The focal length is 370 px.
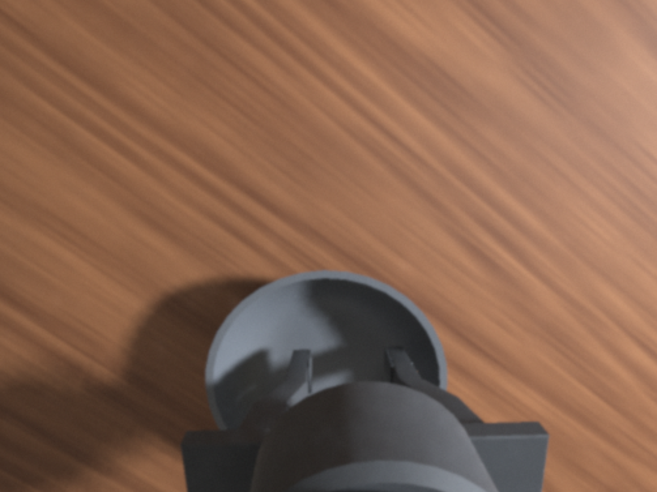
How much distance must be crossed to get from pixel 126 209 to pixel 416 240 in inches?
4.95

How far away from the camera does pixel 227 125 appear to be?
14.8 cm

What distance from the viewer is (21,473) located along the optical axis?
18.3cm

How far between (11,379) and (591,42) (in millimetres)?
292

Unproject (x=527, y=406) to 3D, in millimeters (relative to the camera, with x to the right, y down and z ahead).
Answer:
(96, 78, 182)

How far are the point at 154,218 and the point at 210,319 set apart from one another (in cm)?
5.1

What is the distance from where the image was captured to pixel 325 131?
15.0cm

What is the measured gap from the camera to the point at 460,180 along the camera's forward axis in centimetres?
15.6

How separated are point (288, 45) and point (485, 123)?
0.085 m

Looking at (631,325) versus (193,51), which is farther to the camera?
(631,325)

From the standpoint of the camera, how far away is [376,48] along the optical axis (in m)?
0.143

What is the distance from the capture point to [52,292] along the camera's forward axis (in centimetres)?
16.2

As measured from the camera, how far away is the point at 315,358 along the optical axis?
6.63 inches

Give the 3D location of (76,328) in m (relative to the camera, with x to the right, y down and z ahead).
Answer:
(-0.116, 0.038, 0.166)

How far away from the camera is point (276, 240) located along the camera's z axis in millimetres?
160
